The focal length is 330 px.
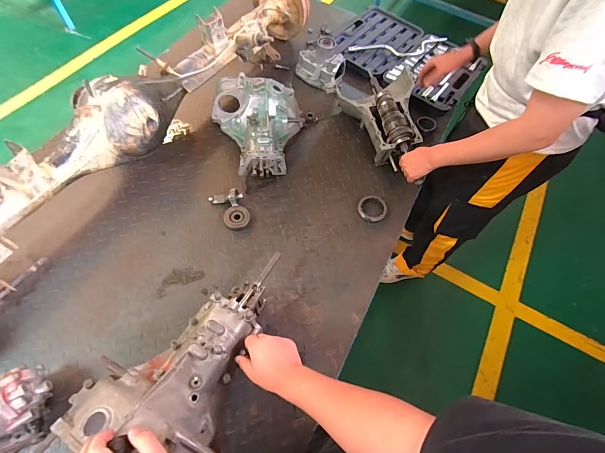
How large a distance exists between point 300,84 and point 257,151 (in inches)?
19.34

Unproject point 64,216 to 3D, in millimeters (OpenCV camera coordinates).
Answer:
(-672, -28, 921)

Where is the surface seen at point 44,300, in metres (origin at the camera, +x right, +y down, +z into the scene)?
(-0.636, 0.182, 0.806)

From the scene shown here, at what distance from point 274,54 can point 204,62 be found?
0.354 meters

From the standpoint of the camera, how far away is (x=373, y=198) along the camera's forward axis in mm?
998

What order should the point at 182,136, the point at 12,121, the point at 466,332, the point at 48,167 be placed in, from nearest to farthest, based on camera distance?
the point at 48,167 < the point at 182,136 < the point at 466,332 < the point at 12,121

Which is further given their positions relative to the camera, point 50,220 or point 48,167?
point 50,220

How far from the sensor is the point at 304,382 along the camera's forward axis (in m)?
0.506

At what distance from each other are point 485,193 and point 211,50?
0.974 m

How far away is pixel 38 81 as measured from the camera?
2156mm

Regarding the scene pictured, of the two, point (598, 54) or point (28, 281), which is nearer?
point (598, 54)

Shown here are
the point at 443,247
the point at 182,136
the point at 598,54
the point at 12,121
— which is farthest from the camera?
the point at 12,121

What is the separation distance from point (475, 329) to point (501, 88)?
48.82 inches

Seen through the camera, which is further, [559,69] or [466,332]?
[466,332]

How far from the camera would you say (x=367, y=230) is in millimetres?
963

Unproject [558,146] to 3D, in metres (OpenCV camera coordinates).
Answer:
(0.639, -0.200, 0.814)

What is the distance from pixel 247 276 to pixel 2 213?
0.568 m

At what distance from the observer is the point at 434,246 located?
1330 mm

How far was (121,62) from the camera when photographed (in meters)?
2.344

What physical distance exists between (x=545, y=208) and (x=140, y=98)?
2.391 metres

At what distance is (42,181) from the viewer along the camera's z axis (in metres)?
0.755

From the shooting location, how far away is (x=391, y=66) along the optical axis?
1323mm

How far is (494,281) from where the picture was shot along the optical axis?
181.9cm
